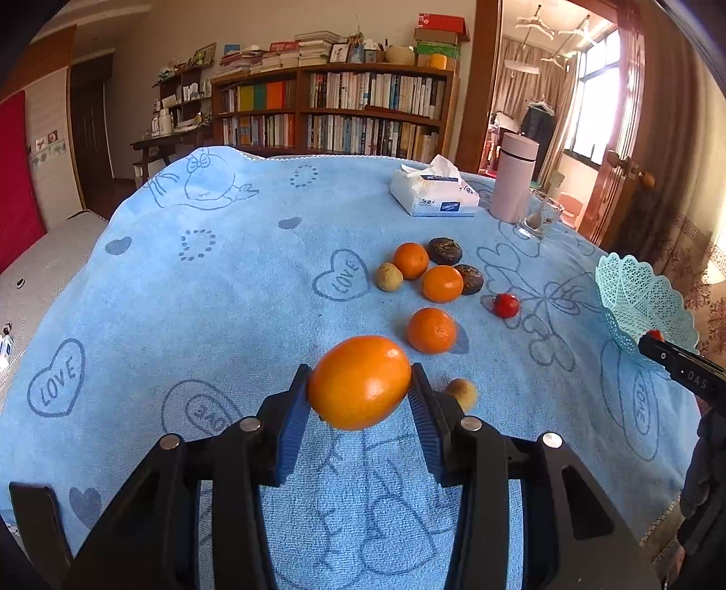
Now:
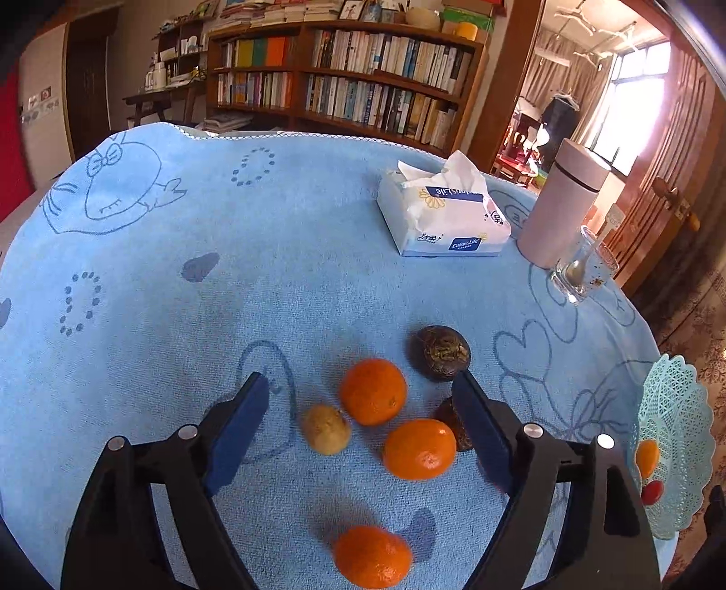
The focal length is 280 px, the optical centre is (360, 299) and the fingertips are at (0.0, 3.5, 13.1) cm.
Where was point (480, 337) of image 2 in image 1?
[467, 249]
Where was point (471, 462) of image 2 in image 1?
[477, 302]
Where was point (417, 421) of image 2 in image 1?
[438, 267]
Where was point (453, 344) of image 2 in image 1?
[449, 241]
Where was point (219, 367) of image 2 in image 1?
[319, 261]
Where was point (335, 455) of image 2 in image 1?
[395, 292]
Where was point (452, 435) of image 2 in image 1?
[459, 275]
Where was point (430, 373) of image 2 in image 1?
[440, 257]
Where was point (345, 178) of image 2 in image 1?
[367, 181]
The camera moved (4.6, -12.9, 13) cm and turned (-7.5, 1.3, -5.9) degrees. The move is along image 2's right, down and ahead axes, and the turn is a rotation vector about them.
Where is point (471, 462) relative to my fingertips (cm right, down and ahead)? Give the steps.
Match in image 1: (477, 302)
Lens distortion: too large to triangulate
Estimated depth ≈ 15.1 cm
Right of the camera ≈ 7.3 cm
Down from the camera ≈ 10.7 cm
Offset = (right, down, depth) - fingertips = (7.3, 10.7, 15.1) - (0.0, 3.5, 13.1) = (7.3, 7.2, 2.0) cm
Between the fingers? no
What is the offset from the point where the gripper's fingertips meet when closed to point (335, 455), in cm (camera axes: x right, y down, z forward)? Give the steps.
Match in image 1: (395, 292)
Lens distortion: too large to triangulate
Estimated depth ≈ 14.4 cm
Right of the camera ≈ -1.4 cm
Down from the camera ≈ 9.1 cm
Offset = (right, down, depth) - fingertips = (-1.4, 9.1, 14.4) - (0.0, 3.5, 13.1) = (-1.4, 5.6, 1.3) cm
Between the fingers? no
